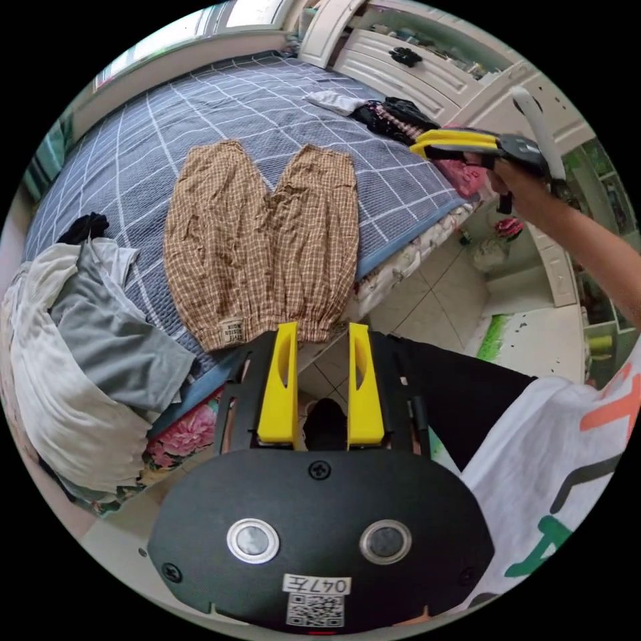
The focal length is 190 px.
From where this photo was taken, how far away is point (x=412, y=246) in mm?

Somewhere near 499 millimetres.

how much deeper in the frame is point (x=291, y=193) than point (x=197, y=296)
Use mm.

About 108 millimetres.

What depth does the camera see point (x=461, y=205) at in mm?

It's roughly 634 millimetres from the lens.

